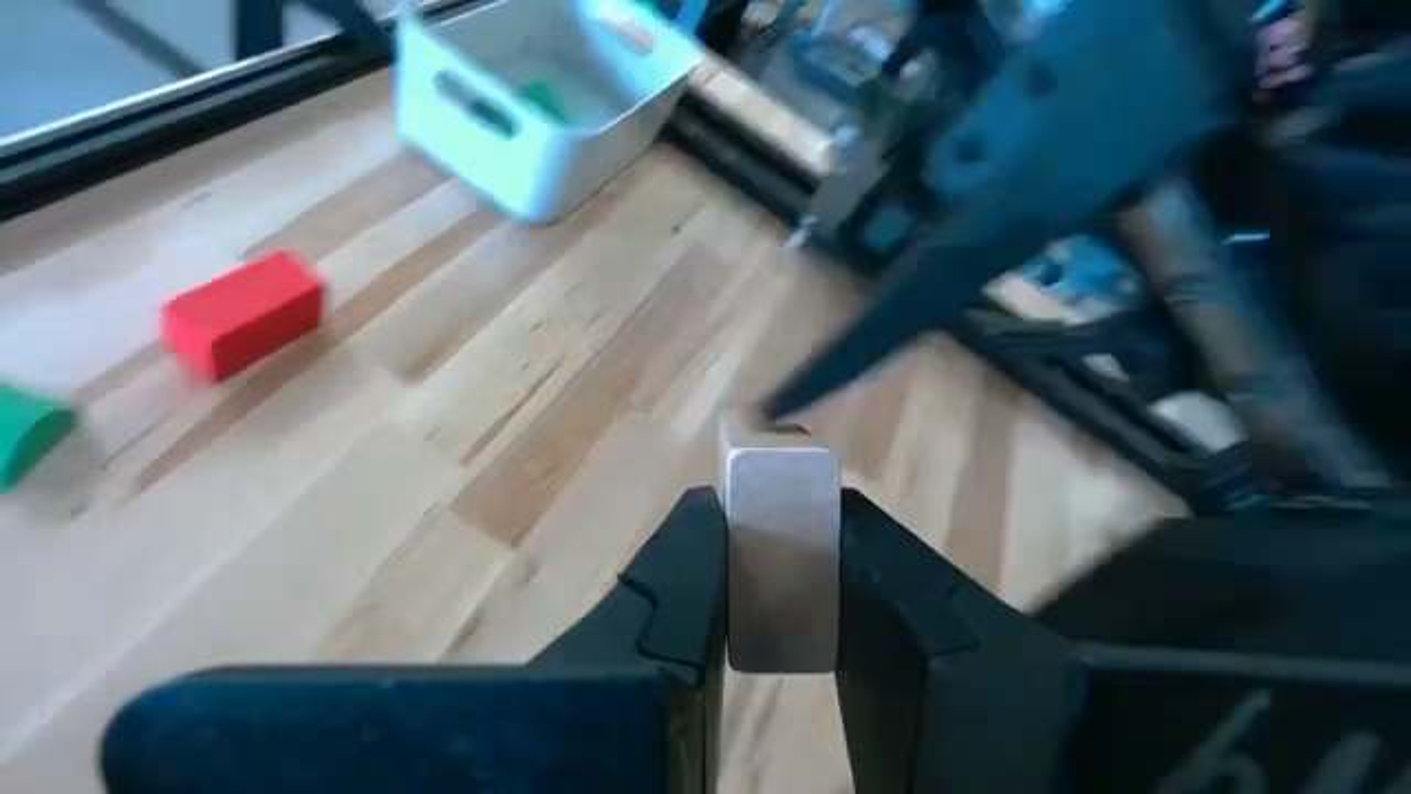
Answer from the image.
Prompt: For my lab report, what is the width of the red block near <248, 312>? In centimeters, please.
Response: 4.0 centimeters

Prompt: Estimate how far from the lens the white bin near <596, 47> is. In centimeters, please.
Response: 57.0 centimeters

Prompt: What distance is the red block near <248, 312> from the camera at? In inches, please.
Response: 12.5 inches

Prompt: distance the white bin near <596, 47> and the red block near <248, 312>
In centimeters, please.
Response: 37.0 centimeters

